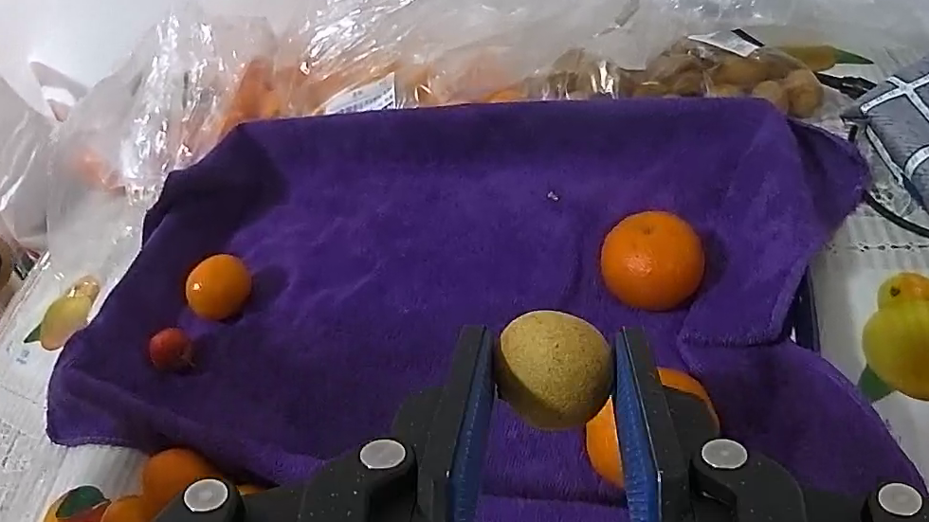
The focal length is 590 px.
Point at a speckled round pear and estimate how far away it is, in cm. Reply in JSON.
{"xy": [554, 367], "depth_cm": 10.7}
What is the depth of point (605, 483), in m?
0.176
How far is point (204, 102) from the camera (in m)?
0.352
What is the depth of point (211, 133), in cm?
34.4
